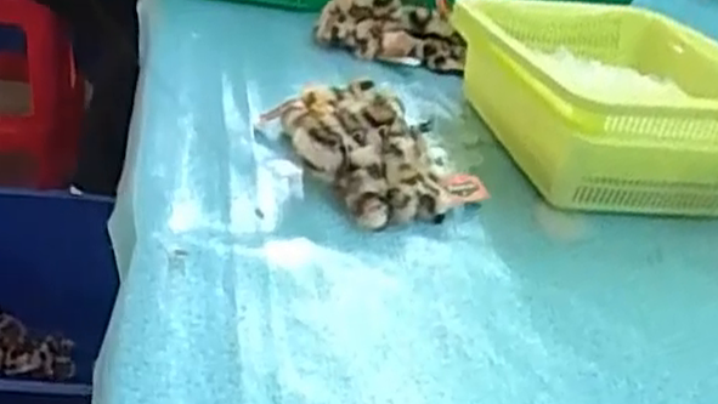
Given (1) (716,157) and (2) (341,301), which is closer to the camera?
(2) (341,301)

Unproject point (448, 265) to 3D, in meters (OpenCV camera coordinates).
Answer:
(0.059, 0.043, 0.621)

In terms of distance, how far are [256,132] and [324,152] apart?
10.3 centimetres

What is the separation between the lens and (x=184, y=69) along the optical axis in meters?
0.864

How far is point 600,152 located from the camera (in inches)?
26.15

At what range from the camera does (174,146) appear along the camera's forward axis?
682 mm

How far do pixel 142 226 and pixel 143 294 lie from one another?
0.085 meters

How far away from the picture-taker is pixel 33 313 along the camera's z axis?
1.496 metres

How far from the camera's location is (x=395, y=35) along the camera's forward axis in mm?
913

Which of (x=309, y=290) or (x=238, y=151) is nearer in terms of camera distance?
(x=309, y=290)

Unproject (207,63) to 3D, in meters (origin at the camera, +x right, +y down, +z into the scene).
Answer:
(-0.153, -0.139, 0.878)

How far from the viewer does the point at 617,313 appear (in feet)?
1.981

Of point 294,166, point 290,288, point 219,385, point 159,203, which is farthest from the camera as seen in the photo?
point 294,166

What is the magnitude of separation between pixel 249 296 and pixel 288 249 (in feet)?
0.224

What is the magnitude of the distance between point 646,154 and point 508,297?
0.154 m

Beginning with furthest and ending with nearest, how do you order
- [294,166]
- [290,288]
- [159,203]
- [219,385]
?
1. [294,166]
2. [159,203]
3. [290,288]
4. [219,385]

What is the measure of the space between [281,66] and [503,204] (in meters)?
0.309

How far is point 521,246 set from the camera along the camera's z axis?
0.663m

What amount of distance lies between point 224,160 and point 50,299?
3.034ft

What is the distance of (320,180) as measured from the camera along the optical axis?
25.83 inches

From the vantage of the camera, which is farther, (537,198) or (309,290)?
(537,198)

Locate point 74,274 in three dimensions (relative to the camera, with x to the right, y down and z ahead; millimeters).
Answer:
(-482, 124, 1453)

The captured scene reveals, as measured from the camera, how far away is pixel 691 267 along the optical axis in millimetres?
678
